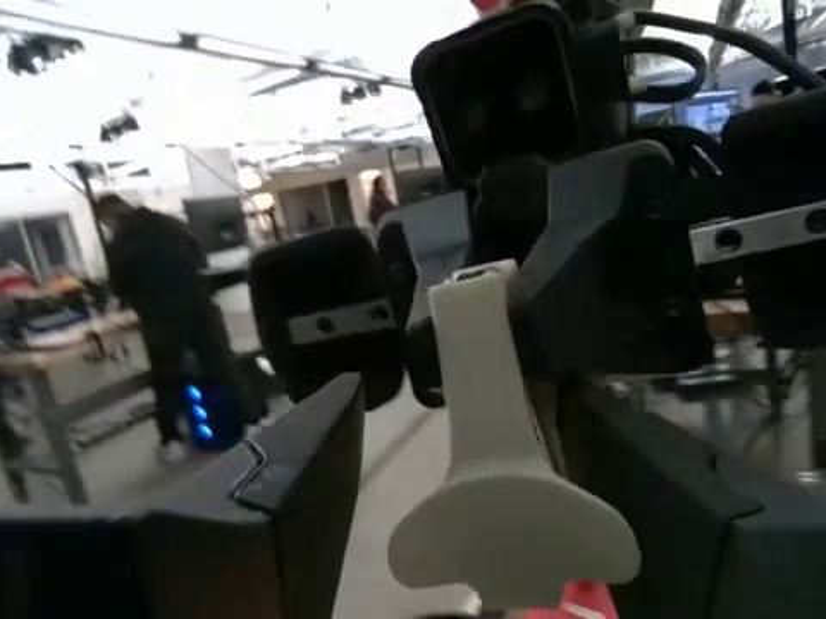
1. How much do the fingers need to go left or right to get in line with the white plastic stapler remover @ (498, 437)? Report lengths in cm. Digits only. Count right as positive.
0.2
